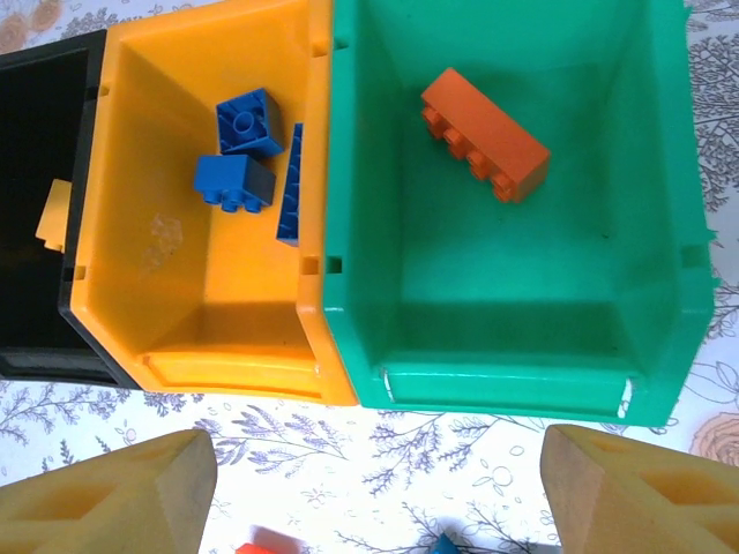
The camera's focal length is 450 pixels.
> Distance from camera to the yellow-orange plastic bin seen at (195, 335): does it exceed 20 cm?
yes
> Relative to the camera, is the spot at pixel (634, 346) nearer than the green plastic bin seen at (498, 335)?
yes
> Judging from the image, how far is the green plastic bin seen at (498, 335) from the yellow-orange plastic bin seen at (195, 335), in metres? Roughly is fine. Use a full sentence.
The Euclidean distance from the green plastic bin seen at (498, 335) to the yellow-orange plastic bin seen at (195, 335) measures 0.17 m.
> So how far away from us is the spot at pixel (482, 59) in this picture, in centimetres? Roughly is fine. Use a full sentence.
The camera sees the spot at pixel (482, 59) at a depth of 22 cm.
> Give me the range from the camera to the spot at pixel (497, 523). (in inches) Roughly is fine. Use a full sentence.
The spot at pixel (497, 523) sits 8 in from the camera.
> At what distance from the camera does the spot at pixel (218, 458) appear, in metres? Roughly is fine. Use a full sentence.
The distance from the camera to the spot at pixel (218, 458) is 0.26 m.
